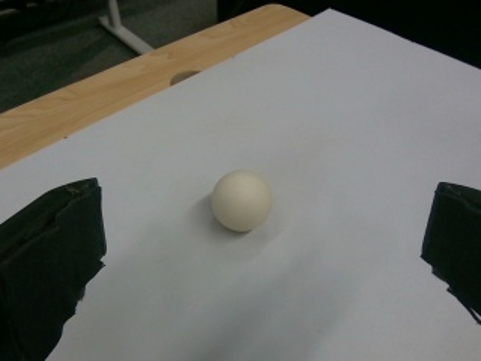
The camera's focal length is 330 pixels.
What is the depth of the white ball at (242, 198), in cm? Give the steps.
Actual size ~ 3.8 cm
Endpoints: (220, 221), (262, 179)
Apparent size = sqrt((262 - 220)**2 + (221 - 179)**2) = 59 px
Distance = focal length * actual size / apparent size = 330 * 3.8 / 59 = 21.3 cm
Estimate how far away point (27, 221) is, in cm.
6.5
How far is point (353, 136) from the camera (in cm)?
29.4
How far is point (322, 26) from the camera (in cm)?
42.8
